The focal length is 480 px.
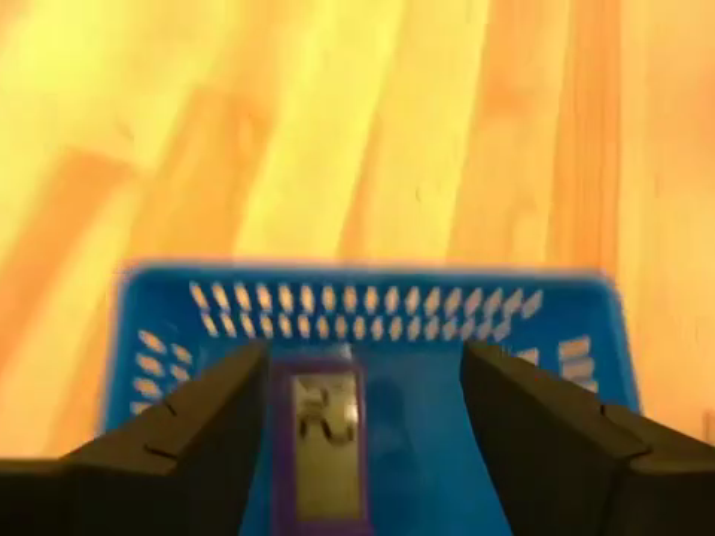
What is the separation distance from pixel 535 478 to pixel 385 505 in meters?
0.113

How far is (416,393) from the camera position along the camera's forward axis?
7.55 inches

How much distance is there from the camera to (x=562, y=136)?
244 millimetres

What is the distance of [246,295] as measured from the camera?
0.523ft

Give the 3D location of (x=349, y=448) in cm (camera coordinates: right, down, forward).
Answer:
(-0.3, 6.3, 16.9)

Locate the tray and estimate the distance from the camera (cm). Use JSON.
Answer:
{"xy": [364, 304], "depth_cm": 16.9}

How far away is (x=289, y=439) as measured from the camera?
0.167m

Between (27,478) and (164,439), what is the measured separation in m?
0.028

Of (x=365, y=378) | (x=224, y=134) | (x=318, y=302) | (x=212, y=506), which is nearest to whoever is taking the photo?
(x=212, y=506)

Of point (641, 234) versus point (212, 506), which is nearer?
point (212, 506)

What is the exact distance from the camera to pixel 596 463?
0.211 feet

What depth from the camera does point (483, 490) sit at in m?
0.184

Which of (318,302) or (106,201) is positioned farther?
(106,201)

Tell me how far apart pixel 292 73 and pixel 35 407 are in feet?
0.595

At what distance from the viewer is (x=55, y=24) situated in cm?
22.2

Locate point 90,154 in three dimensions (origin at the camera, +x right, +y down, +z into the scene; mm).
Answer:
(-117, -50, 203)

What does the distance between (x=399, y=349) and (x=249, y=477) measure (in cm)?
11.5

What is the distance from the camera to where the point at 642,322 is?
0.713ft
